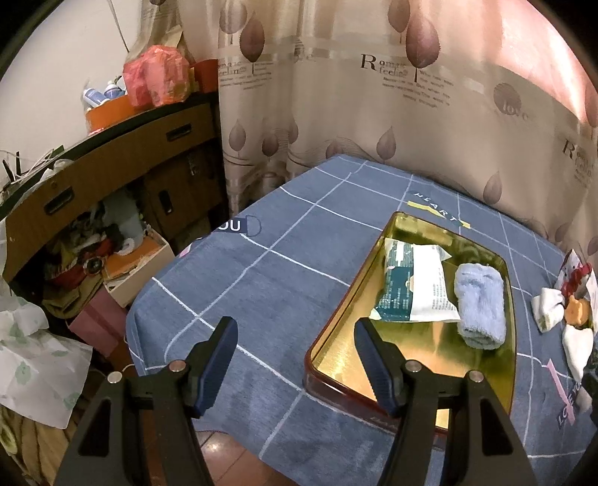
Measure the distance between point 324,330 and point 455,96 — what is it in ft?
1.703

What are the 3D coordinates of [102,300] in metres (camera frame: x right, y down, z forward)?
(-0.670, 0.149, 0.581)

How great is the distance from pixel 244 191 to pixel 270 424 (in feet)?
2.266

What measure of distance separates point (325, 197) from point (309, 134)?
0.930ft

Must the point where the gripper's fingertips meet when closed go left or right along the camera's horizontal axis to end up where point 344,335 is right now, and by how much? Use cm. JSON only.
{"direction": "right", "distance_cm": 4.6}

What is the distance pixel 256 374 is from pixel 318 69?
613mm

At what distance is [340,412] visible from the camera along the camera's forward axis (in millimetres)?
149

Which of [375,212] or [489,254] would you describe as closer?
[489,254]

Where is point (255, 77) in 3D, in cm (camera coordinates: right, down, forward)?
(-10.5, -48.3, 46.8)

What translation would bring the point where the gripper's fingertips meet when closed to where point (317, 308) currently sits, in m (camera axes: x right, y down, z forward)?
(0.023, 0.016, 0.098)

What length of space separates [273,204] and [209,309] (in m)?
0.202

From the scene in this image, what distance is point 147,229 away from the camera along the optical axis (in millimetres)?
789

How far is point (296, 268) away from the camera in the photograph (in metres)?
0.270

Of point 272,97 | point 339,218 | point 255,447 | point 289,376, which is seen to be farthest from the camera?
point 272,97

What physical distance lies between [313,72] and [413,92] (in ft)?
0.793

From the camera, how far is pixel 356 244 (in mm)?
304

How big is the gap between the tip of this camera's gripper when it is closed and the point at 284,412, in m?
0.088

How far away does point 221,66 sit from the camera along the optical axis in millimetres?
407

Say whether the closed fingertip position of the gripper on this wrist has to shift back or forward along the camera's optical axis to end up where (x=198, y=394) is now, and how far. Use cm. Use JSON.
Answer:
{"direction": "back", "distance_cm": 6.9}

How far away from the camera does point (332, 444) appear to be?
129mm

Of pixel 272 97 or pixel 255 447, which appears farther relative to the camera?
pixel 272 97

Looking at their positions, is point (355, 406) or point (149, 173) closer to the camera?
point (355, 406)

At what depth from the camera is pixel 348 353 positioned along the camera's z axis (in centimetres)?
18.7

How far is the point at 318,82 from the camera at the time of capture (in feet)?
1.453

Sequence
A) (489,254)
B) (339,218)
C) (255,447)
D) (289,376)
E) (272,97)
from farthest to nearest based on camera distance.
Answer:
(272,97), (339,218), (489,254), (289,376), (255,447)

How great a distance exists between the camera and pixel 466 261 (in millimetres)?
246

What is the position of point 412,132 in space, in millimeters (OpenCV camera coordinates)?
(272, -290, 421)
